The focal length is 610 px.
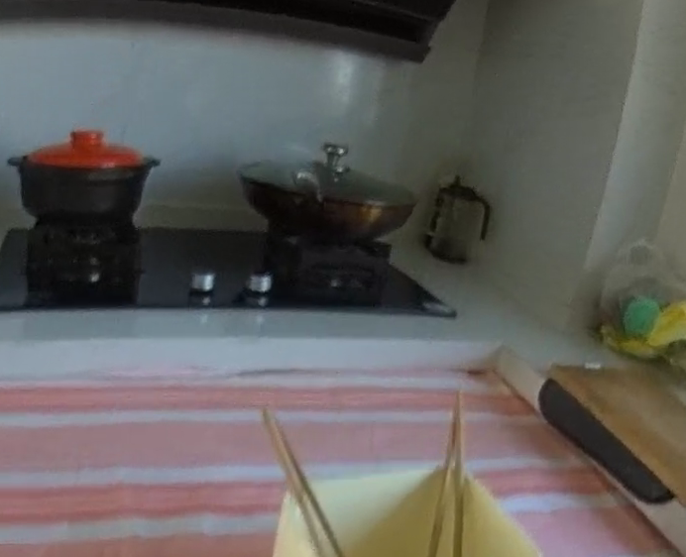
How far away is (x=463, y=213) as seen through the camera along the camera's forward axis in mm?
1392

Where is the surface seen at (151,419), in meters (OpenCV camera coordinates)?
(-0.218, 0.156, 0.657)

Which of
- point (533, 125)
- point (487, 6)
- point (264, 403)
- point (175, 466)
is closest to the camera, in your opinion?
point (175, 466)

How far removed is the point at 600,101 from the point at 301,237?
62.7cm

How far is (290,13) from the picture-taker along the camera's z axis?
114.3 cm

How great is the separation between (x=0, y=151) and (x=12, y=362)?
2.062ft

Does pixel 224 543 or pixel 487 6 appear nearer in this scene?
pixel 224 543

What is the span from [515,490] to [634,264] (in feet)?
2.027

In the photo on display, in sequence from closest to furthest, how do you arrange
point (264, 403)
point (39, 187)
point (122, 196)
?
1. point (264, 403)
2. point (39, 187)
3. point (122, 196)

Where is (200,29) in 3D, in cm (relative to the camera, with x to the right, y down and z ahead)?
(-27.3, -53.0, 117.7)

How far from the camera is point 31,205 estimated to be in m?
0.880

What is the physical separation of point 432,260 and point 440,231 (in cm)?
8.7

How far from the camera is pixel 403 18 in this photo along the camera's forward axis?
1.206m

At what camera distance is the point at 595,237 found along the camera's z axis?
1.084 m

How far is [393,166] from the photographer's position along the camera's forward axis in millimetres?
1439

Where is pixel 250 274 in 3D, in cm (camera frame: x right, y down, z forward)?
(-15.4, -0.9, 102.4)

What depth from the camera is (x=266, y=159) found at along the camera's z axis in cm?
132.4

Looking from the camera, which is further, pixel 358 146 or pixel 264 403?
pixel 358 146

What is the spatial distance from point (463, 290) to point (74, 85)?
87.5 centimetres

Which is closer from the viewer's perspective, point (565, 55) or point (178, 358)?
point (178, 358)

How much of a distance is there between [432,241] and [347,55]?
46.9 cm

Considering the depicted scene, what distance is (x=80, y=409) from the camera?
2.115 feet

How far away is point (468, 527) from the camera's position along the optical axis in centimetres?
43.6
